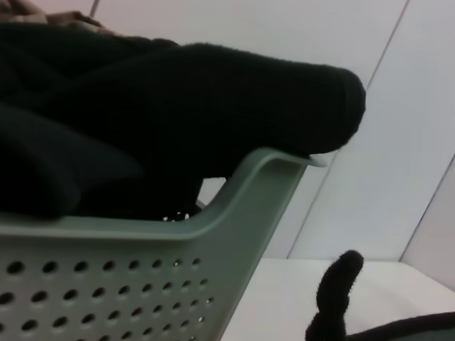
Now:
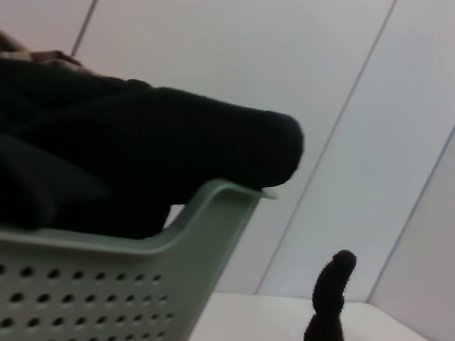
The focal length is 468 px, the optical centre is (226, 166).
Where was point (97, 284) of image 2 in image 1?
[131, 274]
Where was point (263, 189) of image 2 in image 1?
[311, 156]
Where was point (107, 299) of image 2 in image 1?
[142, 289]
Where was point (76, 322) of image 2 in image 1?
[109, 317]
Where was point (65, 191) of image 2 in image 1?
[88, 172]
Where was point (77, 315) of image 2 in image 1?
[109, 309]
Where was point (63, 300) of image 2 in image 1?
[93, 295]
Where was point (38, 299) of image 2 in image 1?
[65, 296]
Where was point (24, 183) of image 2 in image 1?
[37, 167]
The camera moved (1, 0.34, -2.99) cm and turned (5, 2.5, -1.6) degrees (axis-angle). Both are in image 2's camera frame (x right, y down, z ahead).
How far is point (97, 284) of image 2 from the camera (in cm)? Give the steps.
In image 1: (131, 274)
Lens distortion: small
Without the rotation = (131, 274) rotated by (-5, -2.5, 1.6) degrees = (103, 316)
Disparity in y = 316 − 284 = 32 px
Pixels from centre = 316 − 166 = 150 px
Depth = (focal length × move down − pixels from centre × move ahead) / disparity = (468 × 0.34 − 150 × (-2.99)) / 32 = (159.12 − (-448.5)) / 32 = 607.62 / 32 = 19.0 cm
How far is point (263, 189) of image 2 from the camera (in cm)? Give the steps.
In image 1: (311, 156)
Lens distortion: small
Without the rotation = (311, 156) rotated by (-5, -2.5, 1.6) degrees = (290, 199)
Disparity in x = 290 − 263 = 27 px
Pixels from centre = 290 − 226 = 64 px
Depth = (focal length × move right − pixels from centre × move ahead) / disparity = (468 × 1 − 64 × (-2.99)) / 27 = (468 − (-191.36)) / 27 = 659.36 / 27 = 24.4 cm
